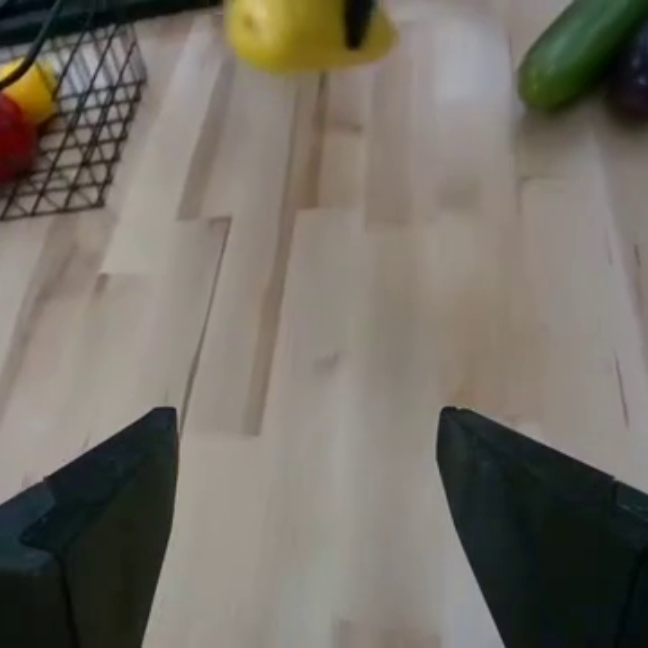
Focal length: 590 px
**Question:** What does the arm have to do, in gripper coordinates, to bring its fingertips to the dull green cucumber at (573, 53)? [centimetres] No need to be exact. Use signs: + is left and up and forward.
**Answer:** -18, 9, 28

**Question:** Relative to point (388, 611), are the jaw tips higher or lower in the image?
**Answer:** Higher.

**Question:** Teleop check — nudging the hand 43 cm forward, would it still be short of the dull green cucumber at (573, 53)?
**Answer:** No.

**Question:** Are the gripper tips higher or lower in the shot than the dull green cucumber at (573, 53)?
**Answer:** Lower.

